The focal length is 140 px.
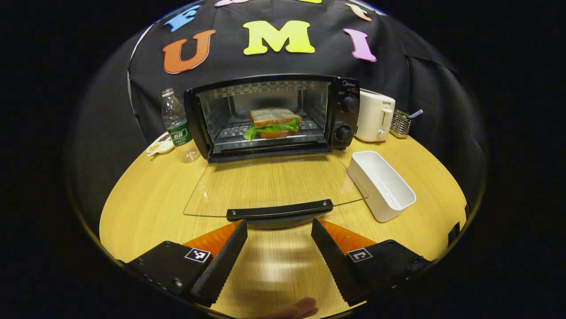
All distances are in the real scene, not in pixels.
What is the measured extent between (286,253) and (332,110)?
275mm

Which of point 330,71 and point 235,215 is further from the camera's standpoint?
point 330,71

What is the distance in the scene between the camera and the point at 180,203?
0.21 metres

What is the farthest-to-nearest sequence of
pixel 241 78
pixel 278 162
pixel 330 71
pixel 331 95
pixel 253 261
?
pixel 330 71
pixel 278 162
pixel 331 95
pixel 241 78
pixel 253 261

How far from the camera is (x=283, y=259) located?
139 millimetres

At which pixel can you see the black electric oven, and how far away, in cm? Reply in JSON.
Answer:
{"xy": [272, 116], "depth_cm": 27.4}

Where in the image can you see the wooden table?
(146, 199)

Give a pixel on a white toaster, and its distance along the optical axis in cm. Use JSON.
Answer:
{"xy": [375, 116], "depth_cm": 28.6}

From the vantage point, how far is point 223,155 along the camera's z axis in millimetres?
284

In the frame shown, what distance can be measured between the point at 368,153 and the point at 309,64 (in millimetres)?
570

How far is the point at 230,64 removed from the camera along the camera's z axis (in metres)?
0.46

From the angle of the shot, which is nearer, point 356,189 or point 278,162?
point 356,189

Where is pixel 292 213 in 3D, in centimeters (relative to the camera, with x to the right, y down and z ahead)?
(1.4, 6.9, 16.1)

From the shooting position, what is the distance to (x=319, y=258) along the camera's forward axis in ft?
0.45

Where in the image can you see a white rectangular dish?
[381,185]

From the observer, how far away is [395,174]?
18.6cm

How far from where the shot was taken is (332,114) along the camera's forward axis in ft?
0.80

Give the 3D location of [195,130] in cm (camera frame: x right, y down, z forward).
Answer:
(-16.9, -7.2, 23.5)

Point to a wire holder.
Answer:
(400, 123)

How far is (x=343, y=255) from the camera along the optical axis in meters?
0.07

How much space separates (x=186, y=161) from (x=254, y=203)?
0.770 ft

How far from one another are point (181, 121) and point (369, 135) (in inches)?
18.55

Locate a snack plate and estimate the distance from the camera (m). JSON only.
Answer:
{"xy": [160, 145], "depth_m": 0.361}
